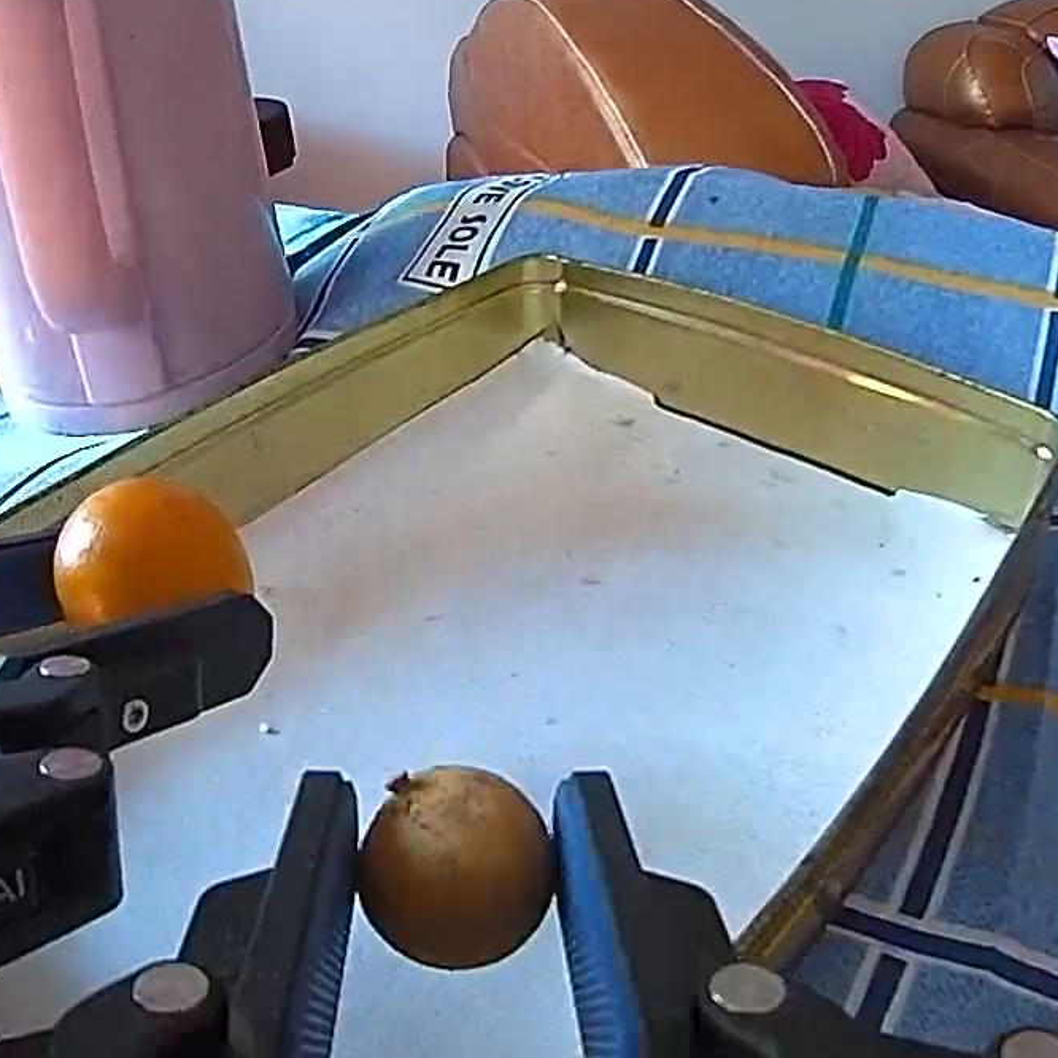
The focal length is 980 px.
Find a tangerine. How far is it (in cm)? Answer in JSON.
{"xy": [139, 542], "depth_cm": 16.6}
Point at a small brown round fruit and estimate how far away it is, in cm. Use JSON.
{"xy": [456, 872], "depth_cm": 10.7}
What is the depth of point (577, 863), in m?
0.101
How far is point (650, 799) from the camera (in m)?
0.199
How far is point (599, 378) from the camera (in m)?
0.341
